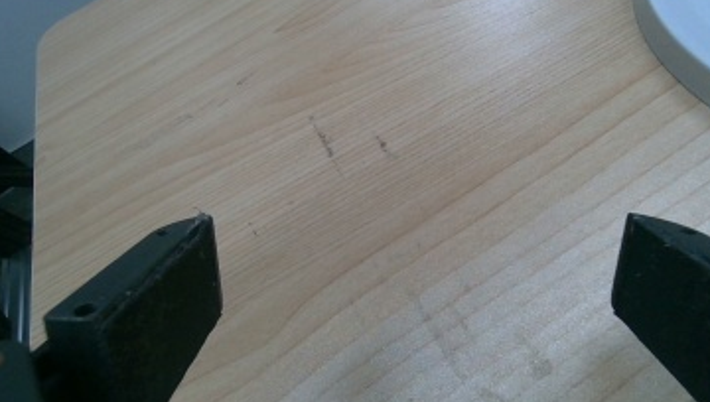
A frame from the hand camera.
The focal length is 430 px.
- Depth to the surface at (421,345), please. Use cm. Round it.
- 13cm.
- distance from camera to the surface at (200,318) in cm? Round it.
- 9cm.
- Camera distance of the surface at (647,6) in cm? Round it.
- 17cm.
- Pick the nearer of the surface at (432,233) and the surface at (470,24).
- The surface at (432,233).
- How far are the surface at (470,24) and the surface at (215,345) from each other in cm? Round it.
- 18cm.
